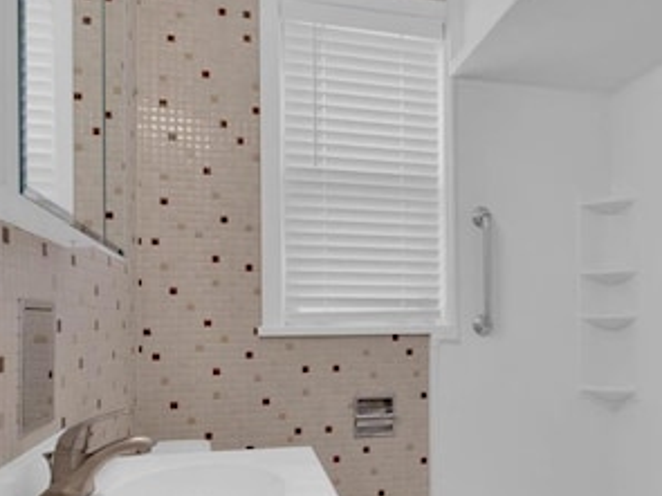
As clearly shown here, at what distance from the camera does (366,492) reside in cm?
230

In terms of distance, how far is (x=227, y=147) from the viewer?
238cm

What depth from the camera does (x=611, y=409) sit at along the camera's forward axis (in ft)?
7.85

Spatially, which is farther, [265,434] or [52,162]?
[265,434]

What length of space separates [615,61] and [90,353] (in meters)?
1.89

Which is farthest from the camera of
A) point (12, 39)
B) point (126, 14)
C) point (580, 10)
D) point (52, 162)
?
point (126, 14)

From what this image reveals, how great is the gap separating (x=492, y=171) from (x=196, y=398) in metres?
1.34

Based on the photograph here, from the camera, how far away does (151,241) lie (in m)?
2.30

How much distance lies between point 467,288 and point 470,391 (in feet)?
1.25

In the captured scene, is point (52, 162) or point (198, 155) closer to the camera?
point (52, 162)

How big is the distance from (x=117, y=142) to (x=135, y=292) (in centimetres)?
53

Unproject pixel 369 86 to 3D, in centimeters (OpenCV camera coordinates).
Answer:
(16, -59, 251)

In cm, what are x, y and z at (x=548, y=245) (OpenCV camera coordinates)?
(84, -1, 244)

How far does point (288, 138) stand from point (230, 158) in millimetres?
223

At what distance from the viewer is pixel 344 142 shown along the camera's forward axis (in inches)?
97.4

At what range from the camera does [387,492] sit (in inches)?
90.8

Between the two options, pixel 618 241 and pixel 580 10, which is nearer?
pixel 580 10

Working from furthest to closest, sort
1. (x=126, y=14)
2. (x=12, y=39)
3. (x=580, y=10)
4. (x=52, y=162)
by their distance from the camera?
1. (x=126, y=14)
2. (x=580, y=10)
3. (x=52, y=162)
4. (x=12, y=39)

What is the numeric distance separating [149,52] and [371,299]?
3.68 feet

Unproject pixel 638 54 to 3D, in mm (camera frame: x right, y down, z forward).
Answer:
(1032, -639, 2156)

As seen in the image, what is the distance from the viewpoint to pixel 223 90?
94.8 inches

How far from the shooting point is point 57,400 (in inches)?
54.9

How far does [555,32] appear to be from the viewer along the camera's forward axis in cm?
202
